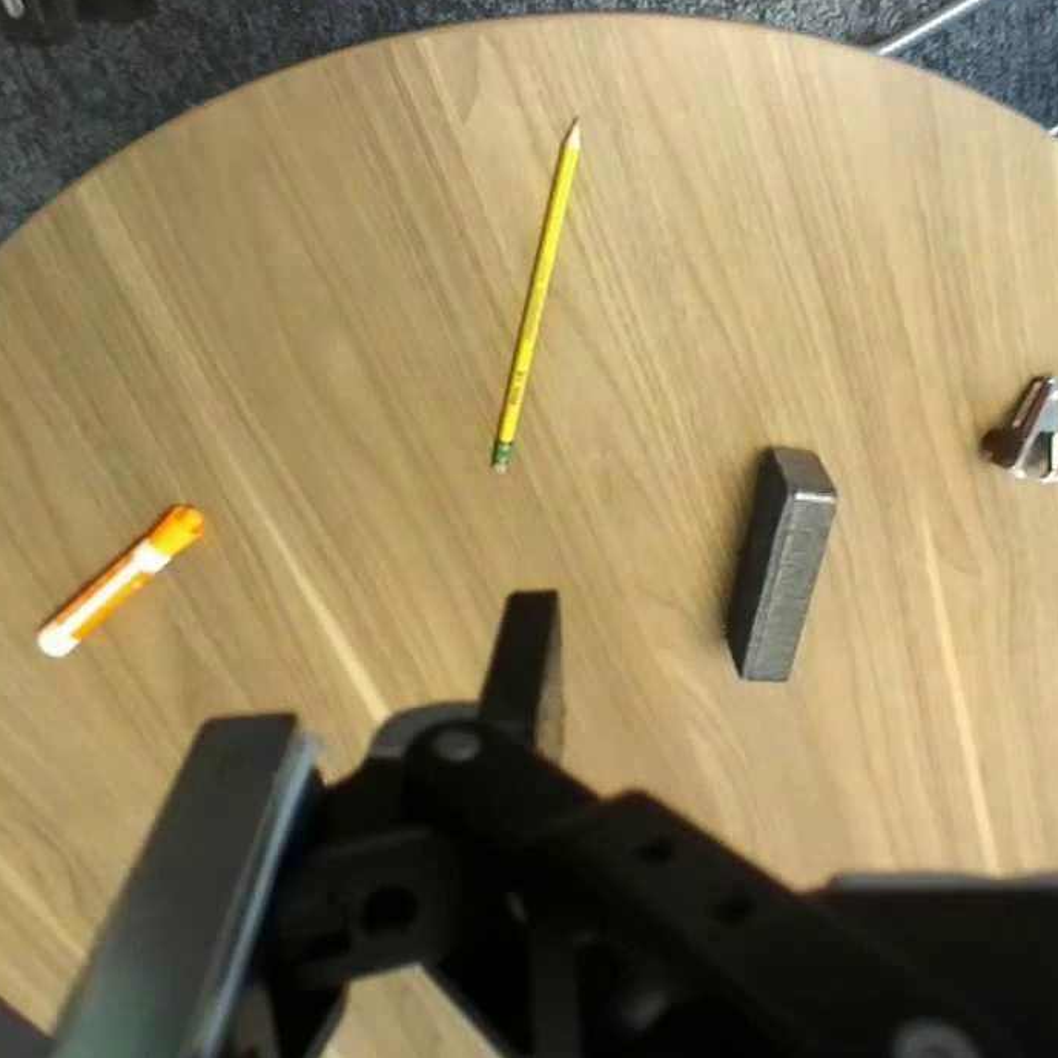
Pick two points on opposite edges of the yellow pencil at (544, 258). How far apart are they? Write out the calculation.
Real size ≈ 18.5 cm
Edge pixels: (497, 471), (575, 123)
Apparent size = √((575 − 497)² + (471 − 123)²) = 357 px
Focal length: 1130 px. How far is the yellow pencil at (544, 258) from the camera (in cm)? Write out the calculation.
Distance = focal length × real size / apparent size = 1130 × 18.5 / 357 = 58.6 cm
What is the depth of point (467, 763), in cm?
11.1
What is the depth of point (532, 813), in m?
0.10
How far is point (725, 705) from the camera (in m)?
0.71
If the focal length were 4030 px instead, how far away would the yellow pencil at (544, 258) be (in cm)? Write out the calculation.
Distance = focal length × real size / apparent size = 4030 × 18.5 / 357 = 208.8 cm
